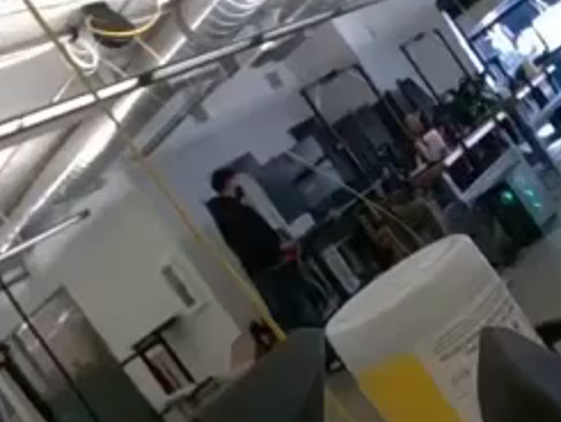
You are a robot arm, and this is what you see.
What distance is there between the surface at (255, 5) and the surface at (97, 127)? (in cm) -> Approximately 138.4 centimeters.
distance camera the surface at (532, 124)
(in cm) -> Approximately 506.4 centimeters.
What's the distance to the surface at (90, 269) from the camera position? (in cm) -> Approximately 537.3 centimeters.
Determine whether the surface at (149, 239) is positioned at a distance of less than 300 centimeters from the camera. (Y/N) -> N.
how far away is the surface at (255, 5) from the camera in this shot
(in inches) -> Approximately 207.2 inches.
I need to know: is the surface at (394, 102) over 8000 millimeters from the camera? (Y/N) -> N.
